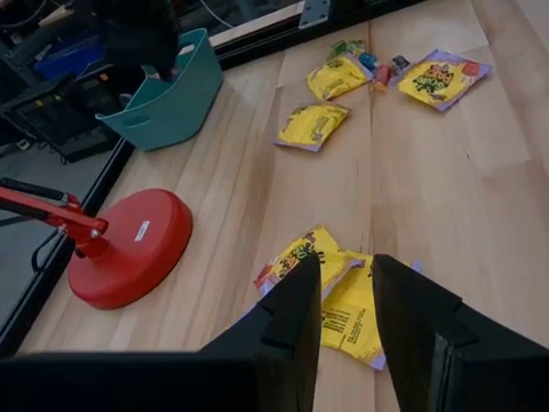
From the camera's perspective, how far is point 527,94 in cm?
32.8

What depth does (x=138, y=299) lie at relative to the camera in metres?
0.39

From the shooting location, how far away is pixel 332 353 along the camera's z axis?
0.846ft

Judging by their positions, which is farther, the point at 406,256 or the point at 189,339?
the point at 189,339

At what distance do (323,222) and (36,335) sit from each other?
337 millimetres

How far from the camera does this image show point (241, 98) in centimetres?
57.0

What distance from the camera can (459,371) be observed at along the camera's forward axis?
2.11 inches

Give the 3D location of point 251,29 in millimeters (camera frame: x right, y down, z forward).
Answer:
(-43, -335, 708)

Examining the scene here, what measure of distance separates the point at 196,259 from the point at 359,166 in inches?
7.50

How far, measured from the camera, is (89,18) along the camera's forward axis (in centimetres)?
49.7

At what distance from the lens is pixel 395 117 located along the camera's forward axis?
38.9 cm

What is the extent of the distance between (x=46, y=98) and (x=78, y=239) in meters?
2.70

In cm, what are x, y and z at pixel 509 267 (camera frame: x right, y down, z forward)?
(16.1, 4.2, 23.9)

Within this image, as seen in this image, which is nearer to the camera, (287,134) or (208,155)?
(287,134)

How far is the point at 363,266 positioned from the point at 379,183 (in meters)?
0.10

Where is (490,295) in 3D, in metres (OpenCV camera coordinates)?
(0.144, 0.060, 0.233)

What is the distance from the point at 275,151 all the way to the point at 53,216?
0.24 meters

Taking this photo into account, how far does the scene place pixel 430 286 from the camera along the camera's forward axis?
7.9 centimetres

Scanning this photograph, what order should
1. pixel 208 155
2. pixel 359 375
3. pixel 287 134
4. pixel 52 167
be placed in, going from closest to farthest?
pixel 359 375 → pixel 287 134 → pixel 208 155 → pixel 52 167

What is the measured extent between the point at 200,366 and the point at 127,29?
20.53 inches

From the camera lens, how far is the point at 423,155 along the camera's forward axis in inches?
13.26

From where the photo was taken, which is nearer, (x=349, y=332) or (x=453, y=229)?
(x=349, y=332)

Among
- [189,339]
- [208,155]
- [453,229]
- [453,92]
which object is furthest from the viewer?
[208,155]
